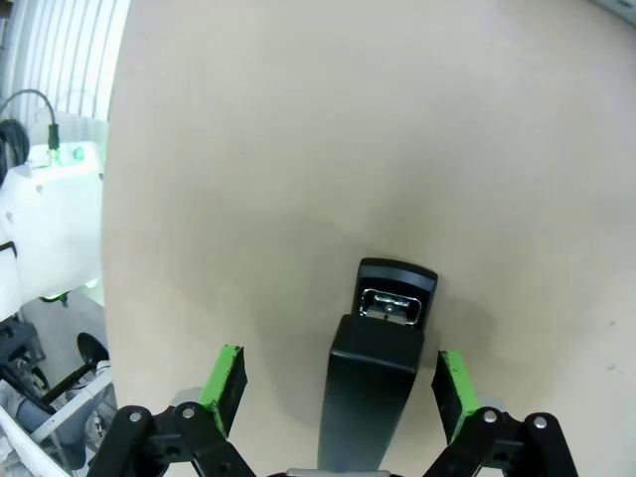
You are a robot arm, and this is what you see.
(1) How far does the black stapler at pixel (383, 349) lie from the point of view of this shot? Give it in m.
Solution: 0.108
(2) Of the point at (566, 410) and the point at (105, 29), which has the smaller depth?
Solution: point at (566, 410)
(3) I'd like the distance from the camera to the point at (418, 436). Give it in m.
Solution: 0.173
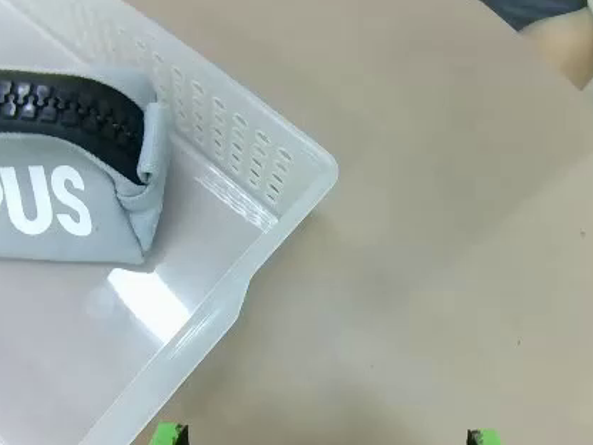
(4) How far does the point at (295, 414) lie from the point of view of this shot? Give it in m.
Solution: 0.247
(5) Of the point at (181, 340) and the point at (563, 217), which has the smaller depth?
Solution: point at (181, 340)
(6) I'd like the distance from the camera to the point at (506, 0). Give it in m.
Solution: 0.409
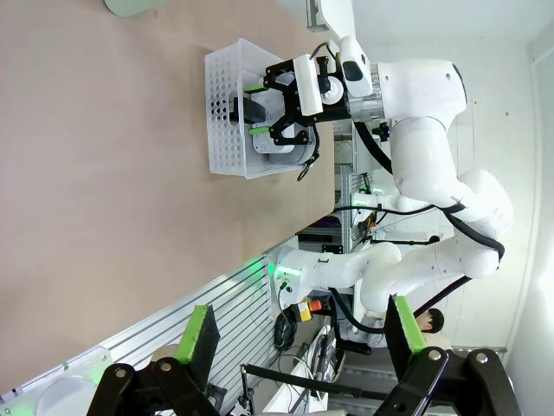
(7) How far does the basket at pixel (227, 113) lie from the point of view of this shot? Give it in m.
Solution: 0.452
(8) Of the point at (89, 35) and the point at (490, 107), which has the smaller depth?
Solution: point at (89, 35)
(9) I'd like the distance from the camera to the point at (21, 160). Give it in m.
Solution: 0.226
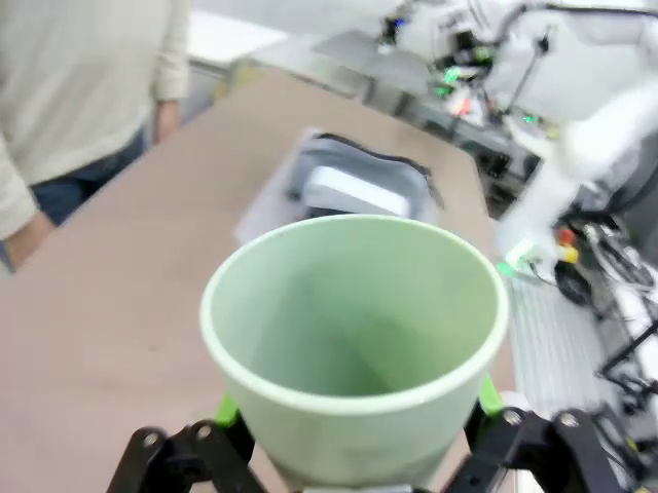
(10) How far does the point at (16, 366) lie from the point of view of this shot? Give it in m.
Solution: 0.244
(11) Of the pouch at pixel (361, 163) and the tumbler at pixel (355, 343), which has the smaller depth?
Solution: tumbler
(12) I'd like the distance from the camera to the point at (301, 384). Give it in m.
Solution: 0.147
